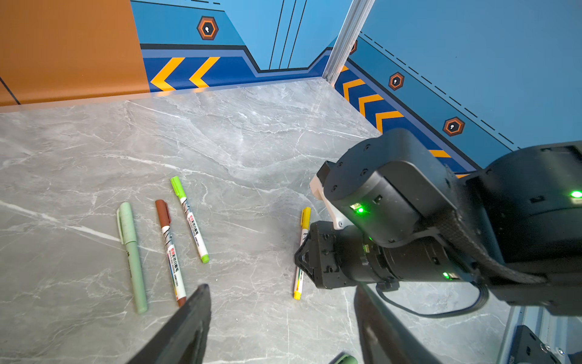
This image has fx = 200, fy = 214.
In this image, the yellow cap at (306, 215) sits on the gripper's right.
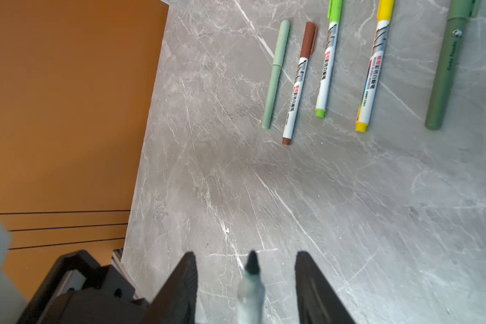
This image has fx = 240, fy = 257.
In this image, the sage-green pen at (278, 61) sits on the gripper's right.
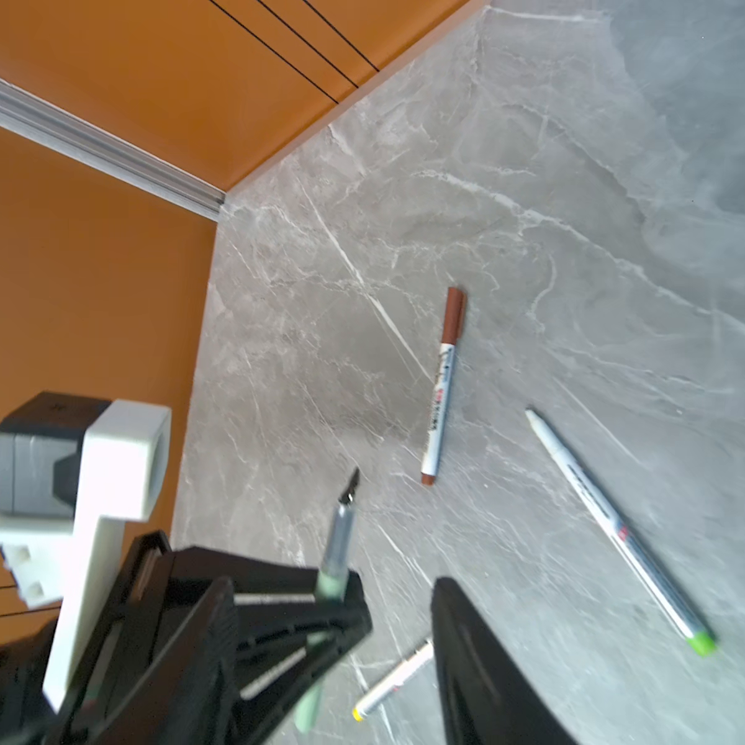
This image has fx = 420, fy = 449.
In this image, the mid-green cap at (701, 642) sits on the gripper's right.
